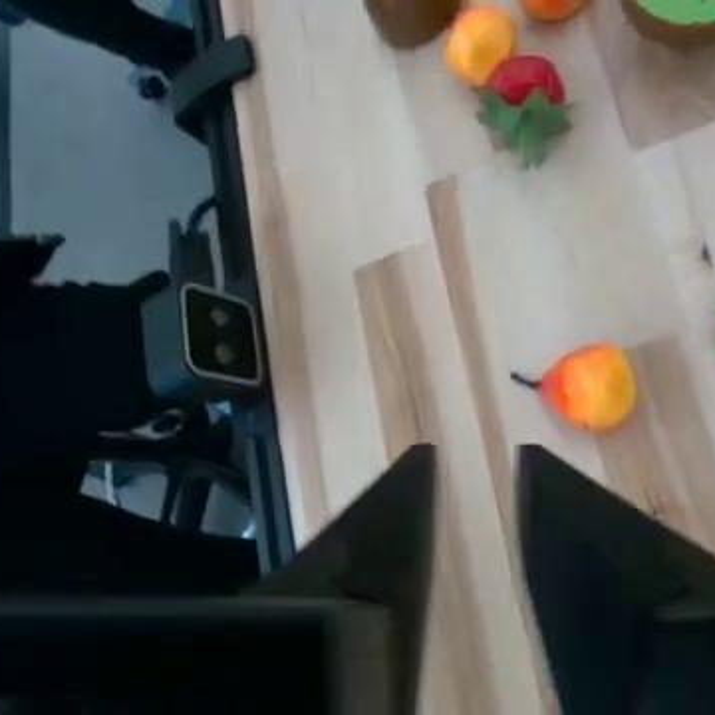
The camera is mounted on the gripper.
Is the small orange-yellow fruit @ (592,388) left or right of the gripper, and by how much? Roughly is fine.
5 centimetres to the right
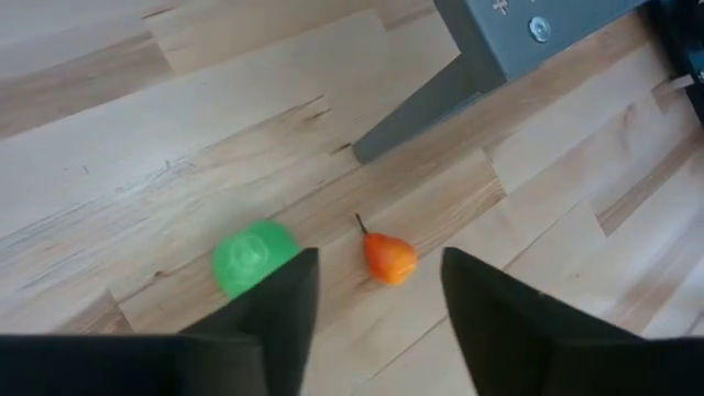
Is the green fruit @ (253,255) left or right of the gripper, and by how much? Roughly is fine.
6 centimetres to the left
